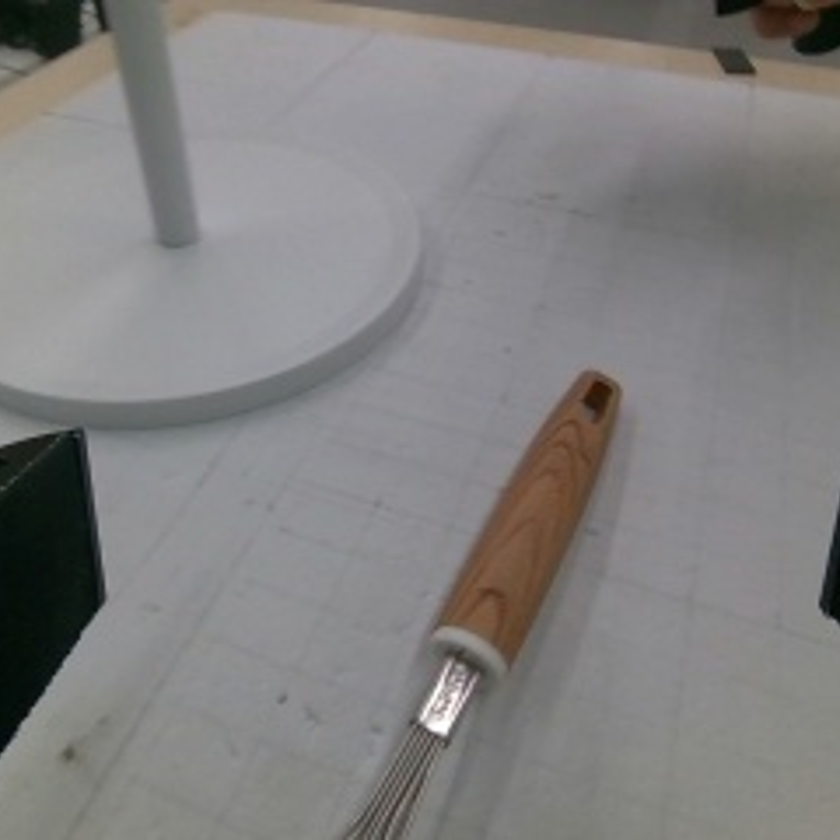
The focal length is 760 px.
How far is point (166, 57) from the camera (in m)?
0.277
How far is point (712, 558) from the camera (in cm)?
22.6
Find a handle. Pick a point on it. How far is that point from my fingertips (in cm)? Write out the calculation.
Where the fingertips would meet: at (450, 470), depth ≈ 11.4 cm
Handle: at (505, 579), depth ≈ 19.5 cm
Forward = object depth - fingertip depth = 19.5 - 11.4 = 8.1 cm
Right of the fingertips ≈ 2.1 cm
Down from the fingertips ≈ 3.3 cm
Straight-line distance = sqrt(forward^2 + right^2 + down^2) = sqrt(8.1^2 + 2.1^2 + 3.3^2) = 9.0 cm
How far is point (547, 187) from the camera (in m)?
0.380
